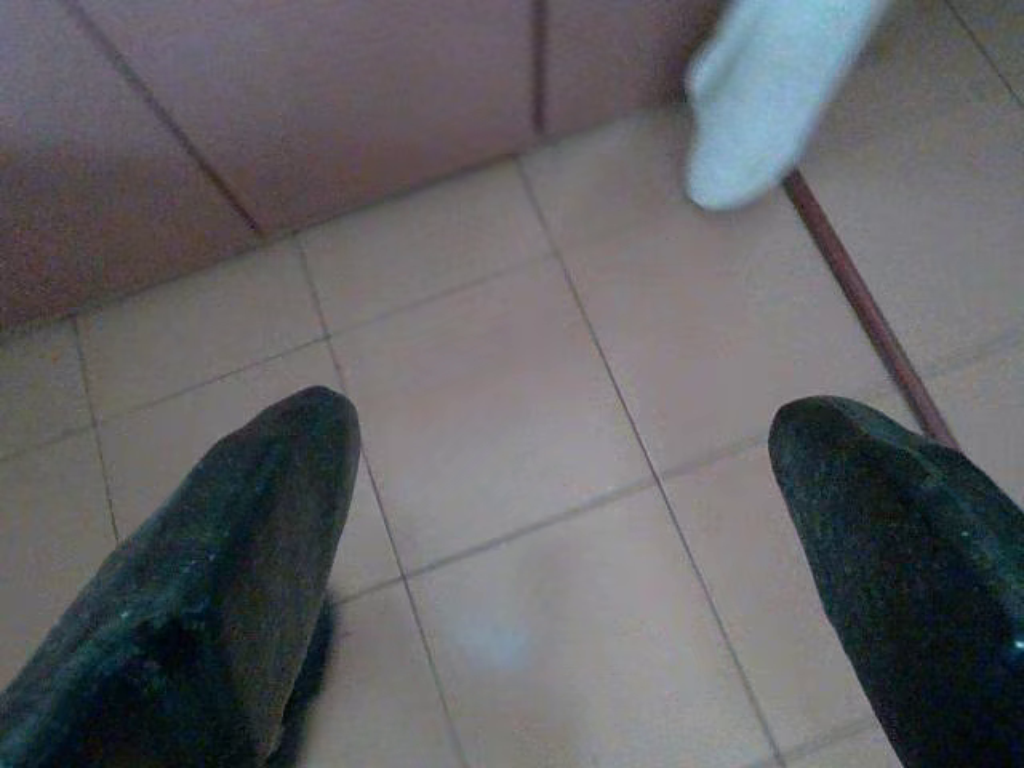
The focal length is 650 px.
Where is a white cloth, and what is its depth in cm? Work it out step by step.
Pixel: (770, 95)
Edges: (702, 46), (819, 117)
Size in pixels = √((819 - 702)² + (117 - 46)²) = 137 px
Physical size ≈ 13.6 cm
Distance from the camera = focal length × physical size / size in pixels = 650 × 13.6 / 137 = 64.5 cm
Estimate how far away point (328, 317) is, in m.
0.79
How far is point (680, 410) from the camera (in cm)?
72.3
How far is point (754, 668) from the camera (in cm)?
64.7
